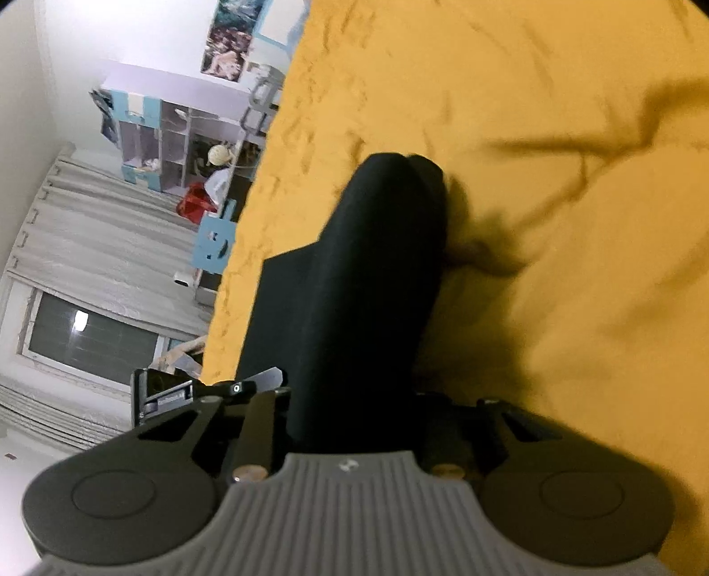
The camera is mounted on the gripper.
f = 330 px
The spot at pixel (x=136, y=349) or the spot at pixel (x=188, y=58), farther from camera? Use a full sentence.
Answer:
Between the spot at pixel (x=136, y=349) and the spot at pixel (x=188, y=58), the one lying at greater depth is the spot at pixel (x=136, y=349).
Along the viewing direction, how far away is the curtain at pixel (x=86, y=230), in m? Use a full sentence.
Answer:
The camera is separated from the curtain at pixel (x=86, y=230) by 2.28m.
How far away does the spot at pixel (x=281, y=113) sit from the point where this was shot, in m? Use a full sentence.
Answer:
The estimated depth of the spot at pixel (x=281, y=113) from the camera is 1.09m.
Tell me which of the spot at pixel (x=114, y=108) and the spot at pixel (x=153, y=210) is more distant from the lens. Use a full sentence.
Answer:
Between the spot at pixel (x=114, y=108) and the spot at pixel (x=153, y=210), the greater distance from the camera belongs to the spot at pixel (x=153, y=210).
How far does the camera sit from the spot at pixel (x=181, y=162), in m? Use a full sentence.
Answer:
The estimated depth of the spot at pixel (x=181, y=162) from the camera is 2.46m.
